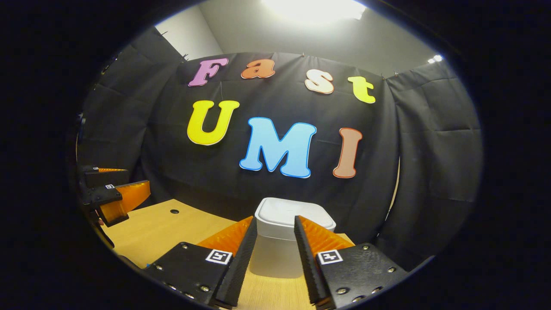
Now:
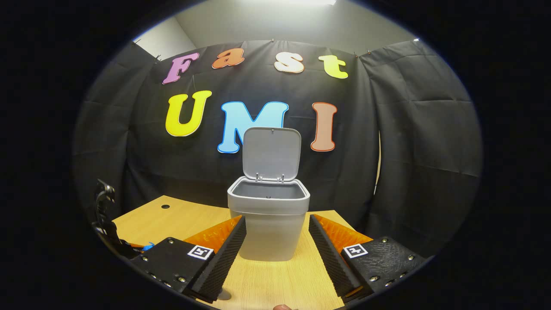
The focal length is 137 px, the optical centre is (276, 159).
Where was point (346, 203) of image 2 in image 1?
[357, 227]
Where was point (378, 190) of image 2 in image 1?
[390, 217]
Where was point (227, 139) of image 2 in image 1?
[250, 156]
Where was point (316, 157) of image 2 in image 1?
[337, 183]
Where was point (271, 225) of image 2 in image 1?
[290, 251]
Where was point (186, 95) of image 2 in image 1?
[212, 103]
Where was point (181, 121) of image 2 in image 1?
[204, 129]
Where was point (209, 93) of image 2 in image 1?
[237, 104]
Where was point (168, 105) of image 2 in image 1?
[192, 110]
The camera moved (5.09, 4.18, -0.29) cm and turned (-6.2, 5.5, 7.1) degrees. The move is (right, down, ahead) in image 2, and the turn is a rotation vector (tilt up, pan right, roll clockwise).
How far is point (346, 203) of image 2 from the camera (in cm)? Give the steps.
Same point in image 1: (357, 227)
Lens distortion: too large to triangulate
Depth ≈ 75.2 cm
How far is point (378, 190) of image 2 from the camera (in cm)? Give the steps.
Same point in image 1: (390, 217)
Lens distortion: too large to triangulate
Depth ≈ 61.2 cm
